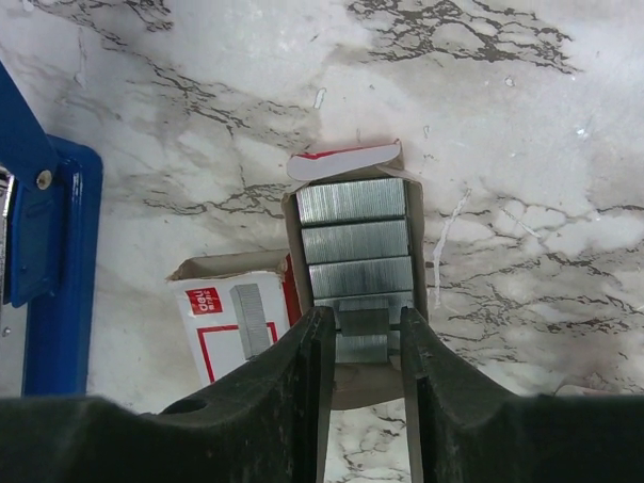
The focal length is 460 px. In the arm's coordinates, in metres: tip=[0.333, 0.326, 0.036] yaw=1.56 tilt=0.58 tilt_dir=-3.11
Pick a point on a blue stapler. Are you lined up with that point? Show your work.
Blue stapler: at (22, 176)
Going straight down, the gripper lands at: (367, 306)
Offset right in the picture ≈ -0.092 m
Offset up in the picture ≈ 0.047 m
Picture right, in the arm's axes = (cos(yaw), sin(yaw)) = (cos(1.56), sin(1.56)) = (0.011, 1.000)
Picture up, in the arm's axes = (-sin(yaw), cos(yaw)) = (-1.000, 0.011)
Move = offset right · picture right + offset up · picture up = -0.092 · (0.011, 1.000) + 0.047 · (-1.000, 0.011) = (-0.048, -0.091) m
New position = tip + move = (0.333, 0.326) + (-0.048, -0.091) = (0.285, 0.235) m
Distance to move = √((-0.048)² + (-0.091)²) = 0.103 m
Lined up (within 0.02 m)? 0.103 ≥ 0.02, so no
